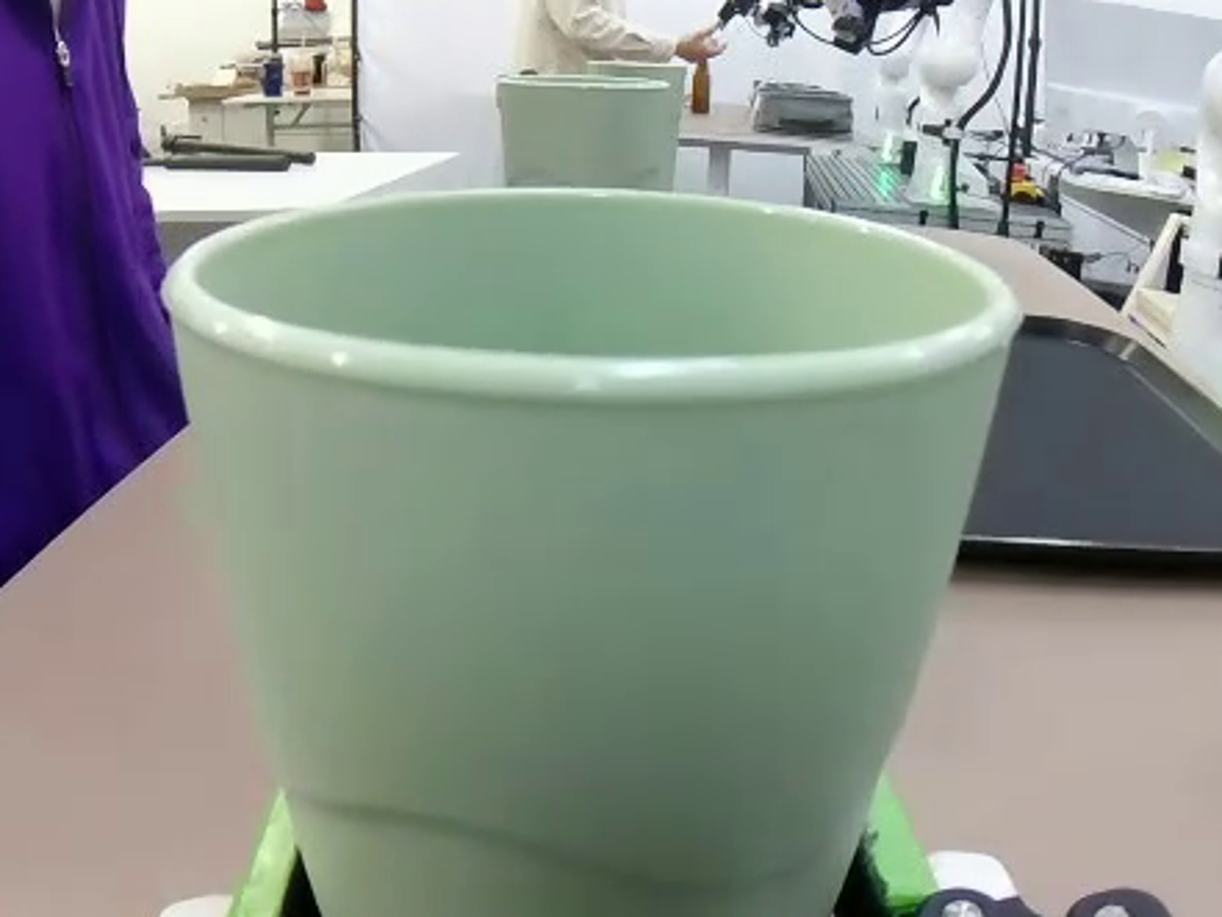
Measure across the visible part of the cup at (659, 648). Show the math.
Real size ≈ 6.0 cm
Opposite edges: (242, 648), (926, 648)
Size in the image = 926 - 242 = 684 px
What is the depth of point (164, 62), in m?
4.155
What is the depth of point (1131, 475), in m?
0.441
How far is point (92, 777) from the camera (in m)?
0.240
